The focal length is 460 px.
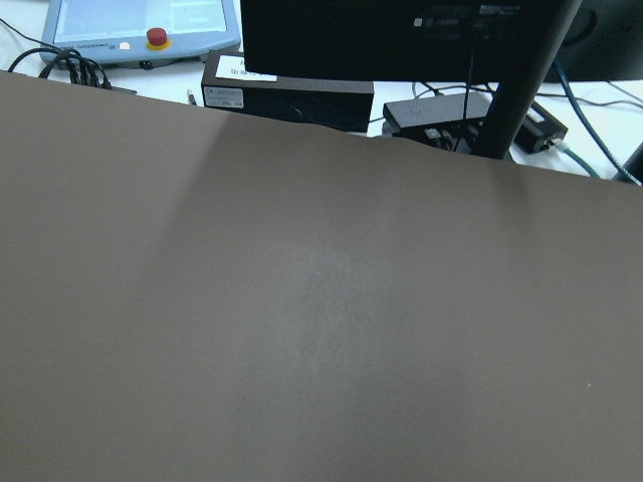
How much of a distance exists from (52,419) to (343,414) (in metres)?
0.200

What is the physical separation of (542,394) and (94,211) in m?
0.407

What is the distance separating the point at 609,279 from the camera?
0.418 m

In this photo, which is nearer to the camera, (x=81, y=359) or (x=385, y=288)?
(x=81, y=359)

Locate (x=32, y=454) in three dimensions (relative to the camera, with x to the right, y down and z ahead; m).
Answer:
(-0.191, 0.141, 0.304)

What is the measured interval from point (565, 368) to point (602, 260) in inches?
4.90

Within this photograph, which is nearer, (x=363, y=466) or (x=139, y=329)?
(x=363, y=466)

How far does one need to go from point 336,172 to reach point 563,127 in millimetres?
365

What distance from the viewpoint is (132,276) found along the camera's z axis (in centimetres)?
38.7

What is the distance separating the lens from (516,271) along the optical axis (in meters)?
0.417

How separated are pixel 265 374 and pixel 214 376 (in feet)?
0.123

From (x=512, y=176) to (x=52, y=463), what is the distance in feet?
1.538

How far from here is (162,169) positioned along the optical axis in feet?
1.507

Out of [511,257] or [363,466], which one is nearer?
[363,466]

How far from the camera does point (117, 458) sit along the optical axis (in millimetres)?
306

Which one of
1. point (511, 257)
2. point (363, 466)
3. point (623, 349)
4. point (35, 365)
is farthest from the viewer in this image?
point (511, 257)

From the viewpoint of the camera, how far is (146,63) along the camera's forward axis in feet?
2.291

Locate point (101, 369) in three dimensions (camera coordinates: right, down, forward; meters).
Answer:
(-0.162, 0.095, 0.340)

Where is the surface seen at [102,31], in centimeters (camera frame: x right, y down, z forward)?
(-34.1, -32.3, 71.9)

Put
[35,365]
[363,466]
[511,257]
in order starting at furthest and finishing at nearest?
[511,257] > [35,365] > [363,466]

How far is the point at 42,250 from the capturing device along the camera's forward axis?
1.298 feet

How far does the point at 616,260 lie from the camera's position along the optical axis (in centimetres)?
43.1

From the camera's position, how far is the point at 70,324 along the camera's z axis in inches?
14.10
